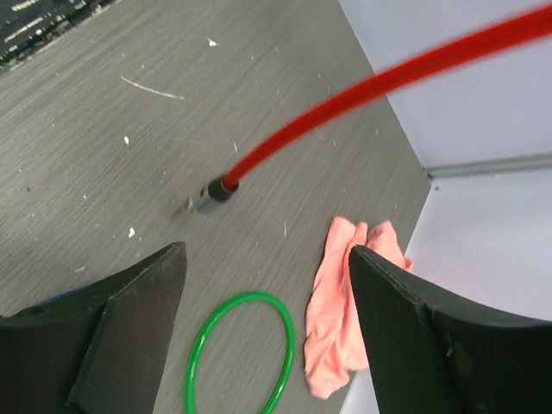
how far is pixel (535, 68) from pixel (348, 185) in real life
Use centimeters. 40.7 cm
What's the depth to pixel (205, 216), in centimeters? 45.5 cm
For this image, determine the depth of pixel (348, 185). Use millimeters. 659 mm
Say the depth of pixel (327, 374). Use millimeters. 568 mm
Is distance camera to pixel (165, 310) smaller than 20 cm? yes
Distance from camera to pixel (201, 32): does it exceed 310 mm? yes
